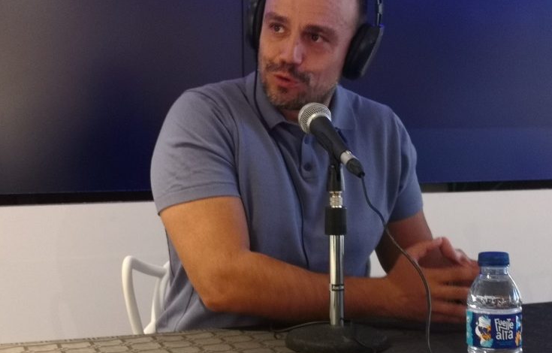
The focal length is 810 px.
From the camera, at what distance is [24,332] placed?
7.82 feet

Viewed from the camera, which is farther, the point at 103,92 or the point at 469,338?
the point at 103,92

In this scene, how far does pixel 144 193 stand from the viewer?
2556mm

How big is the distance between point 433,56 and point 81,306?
1.54 meters

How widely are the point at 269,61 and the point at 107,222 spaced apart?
1037mm

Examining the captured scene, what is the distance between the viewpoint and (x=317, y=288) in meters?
1.33

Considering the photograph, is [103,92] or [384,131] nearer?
[384,131]

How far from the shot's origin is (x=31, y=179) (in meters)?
2.45

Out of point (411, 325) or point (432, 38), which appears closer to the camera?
point (411, 325)

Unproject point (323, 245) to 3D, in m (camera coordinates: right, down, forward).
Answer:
(0.09, 0.14, 1.58)

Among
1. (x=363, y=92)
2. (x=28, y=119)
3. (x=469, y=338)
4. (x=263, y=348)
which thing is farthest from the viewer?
(x=363, y=92)

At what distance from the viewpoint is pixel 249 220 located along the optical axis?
5.04 feet

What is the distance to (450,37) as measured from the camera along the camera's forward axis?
9.93 feet

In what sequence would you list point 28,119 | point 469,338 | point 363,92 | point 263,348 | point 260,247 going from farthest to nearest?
point 363,92
point 28,119
point 260,247
point 263,348
point 469,338

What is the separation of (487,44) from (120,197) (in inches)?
59.7

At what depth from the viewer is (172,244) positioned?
61.4 inches

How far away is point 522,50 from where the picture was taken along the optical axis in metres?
3.14

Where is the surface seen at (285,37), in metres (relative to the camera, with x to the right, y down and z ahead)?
(0.02, -0.28, 1.64)

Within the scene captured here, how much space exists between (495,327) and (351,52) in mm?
899

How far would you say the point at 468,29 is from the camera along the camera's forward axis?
305 centimetres

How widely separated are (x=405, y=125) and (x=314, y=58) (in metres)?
1.32

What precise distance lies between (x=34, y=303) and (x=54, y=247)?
0.57 ft

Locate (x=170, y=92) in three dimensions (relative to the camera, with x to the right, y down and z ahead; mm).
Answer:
(-338, -272, 2609)
